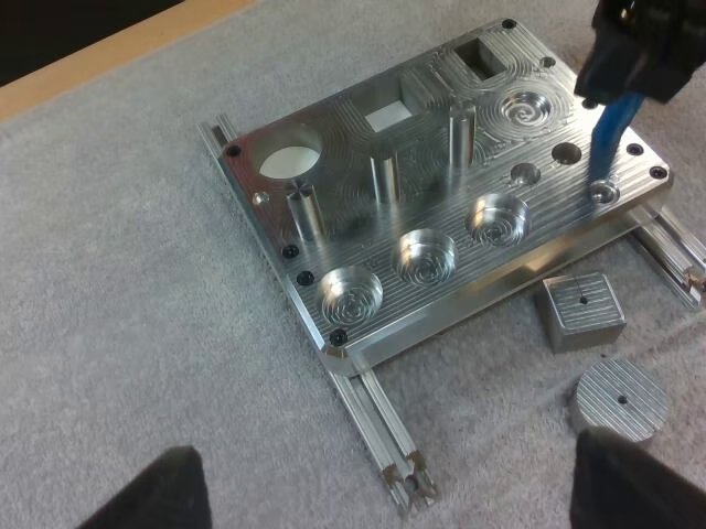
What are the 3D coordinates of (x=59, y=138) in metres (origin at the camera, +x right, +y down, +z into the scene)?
(-0.258, -0.116, 0.567)

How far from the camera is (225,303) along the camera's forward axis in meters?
0.47

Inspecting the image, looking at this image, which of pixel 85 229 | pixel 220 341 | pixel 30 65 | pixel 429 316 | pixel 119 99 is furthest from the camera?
pixel 30 65

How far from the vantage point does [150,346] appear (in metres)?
0.46

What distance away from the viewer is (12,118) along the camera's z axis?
1.921ft

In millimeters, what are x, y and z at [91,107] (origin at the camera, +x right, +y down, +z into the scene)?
(-237, -145, 582)

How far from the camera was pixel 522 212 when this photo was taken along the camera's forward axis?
414mm

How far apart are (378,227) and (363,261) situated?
26mm

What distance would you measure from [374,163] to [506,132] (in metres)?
0.10

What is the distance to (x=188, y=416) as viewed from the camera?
0.43 m

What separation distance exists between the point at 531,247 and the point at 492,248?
0.02 meters

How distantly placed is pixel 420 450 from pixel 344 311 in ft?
0.32

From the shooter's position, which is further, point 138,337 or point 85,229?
point 85,229

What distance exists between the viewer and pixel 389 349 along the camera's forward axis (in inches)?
15.84

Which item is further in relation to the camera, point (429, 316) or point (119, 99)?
point (119, 99)

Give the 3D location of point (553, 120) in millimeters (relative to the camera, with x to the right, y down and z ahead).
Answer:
(123, -103, 447)

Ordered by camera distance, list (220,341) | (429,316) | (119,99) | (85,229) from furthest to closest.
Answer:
1. (119,99)
2. (85,229)
3. (220,341)
4. (429,316)

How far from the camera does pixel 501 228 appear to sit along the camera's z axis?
411mm

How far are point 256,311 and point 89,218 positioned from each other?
0.16 metres

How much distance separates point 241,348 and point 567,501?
0.22 meters

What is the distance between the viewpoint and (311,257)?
0.41 meters

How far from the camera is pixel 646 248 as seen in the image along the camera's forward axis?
0.45 m
